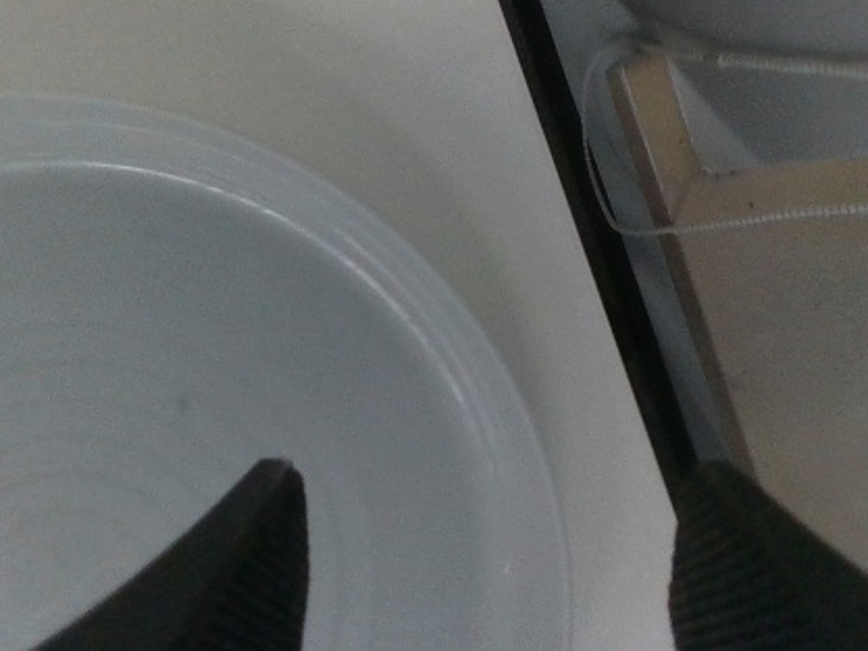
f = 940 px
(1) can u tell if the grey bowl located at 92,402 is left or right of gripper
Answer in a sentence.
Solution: The grey bowl located at 92,402 is positioned to the gripper's left.
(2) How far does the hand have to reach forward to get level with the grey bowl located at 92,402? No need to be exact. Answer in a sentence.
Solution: Along the tool axis, the grey bowl located at 92,402 sits beyond the tool tip by 0.06 metres.
